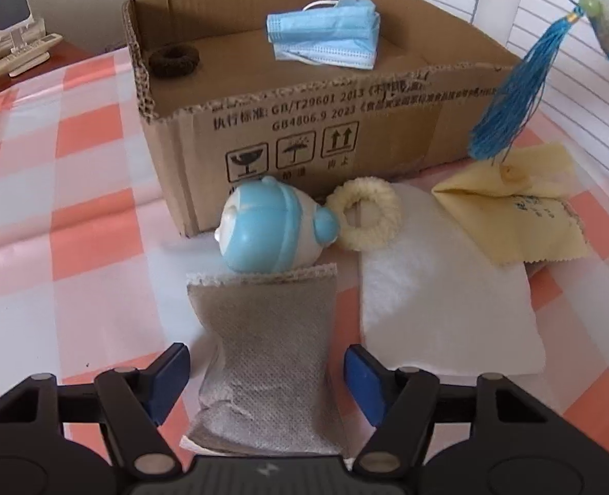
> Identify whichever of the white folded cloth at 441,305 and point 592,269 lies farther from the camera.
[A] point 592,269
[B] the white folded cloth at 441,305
[A]
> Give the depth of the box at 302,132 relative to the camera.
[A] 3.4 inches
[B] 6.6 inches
[B]
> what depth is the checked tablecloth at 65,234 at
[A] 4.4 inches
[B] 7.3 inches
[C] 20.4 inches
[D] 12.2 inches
[B]
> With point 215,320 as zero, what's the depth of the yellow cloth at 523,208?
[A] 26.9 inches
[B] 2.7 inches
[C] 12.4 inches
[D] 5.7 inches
[B]
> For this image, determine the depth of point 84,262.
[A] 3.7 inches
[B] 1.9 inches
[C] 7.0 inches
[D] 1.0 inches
[C]
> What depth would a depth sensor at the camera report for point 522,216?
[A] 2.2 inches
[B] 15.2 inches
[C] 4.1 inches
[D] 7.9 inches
[D]
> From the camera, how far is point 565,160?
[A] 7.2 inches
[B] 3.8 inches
[A]
